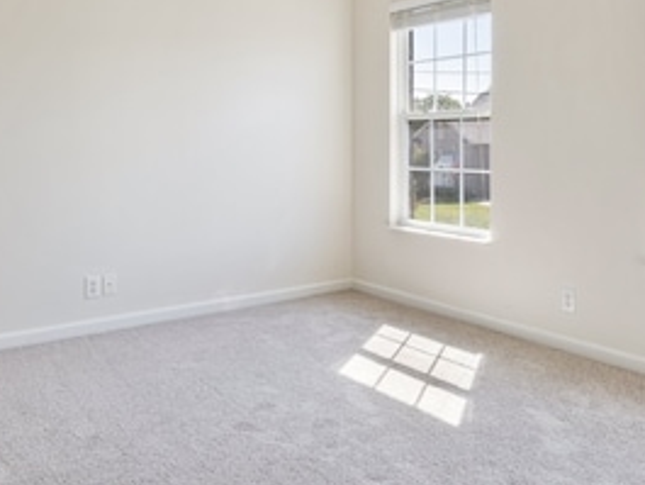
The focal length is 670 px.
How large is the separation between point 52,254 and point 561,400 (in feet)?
9.28

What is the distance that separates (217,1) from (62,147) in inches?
54.7

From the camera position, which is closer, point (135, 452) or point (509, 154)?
point (135, 452)

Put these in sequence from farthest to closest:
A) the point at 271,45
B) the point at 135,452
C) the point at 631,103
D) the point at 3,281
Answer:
1. the point at 271,45
2. the point at 3,281
3. the point at 631,103
4. the point at 135,452

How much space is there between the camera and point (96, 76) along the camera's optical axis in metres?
3.98

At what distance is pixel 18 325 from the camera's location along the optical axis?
395cm

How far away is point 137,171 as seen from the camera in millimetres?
4208

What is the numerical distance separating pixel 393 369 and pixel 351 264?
180cm

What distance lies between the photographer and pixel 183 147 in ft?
14.3

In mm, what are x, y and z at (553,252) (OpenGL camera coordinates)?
(1291, -38, -3743)

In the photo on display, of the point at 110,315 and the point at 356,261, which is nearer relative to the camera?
the point at 110,315

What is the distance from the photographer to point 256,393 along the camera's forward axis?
325 centimetres

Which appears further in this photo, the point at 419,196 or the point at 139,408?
the point at 419,196

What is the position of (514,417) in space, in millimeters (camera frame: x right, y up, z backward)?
(812, -713, -2932)

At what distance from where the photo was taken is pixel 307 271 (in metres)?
5.03

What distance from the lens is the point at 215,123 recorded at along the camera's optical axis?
176 inches

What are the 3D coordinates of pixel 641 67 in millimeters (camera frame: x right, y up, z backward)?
(1583, 872, -3181)

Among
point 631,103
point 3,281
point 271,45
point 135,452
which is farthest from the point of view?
point 271,45

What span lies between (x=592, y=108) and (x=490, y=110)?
74cm

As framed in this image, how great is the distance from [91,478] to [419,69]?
3.27 meters

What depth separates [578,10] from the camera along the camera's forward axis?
3414 mm

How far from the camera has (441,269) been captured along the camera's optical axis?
4.48 metres

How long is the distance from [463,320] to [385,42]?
2011 mm
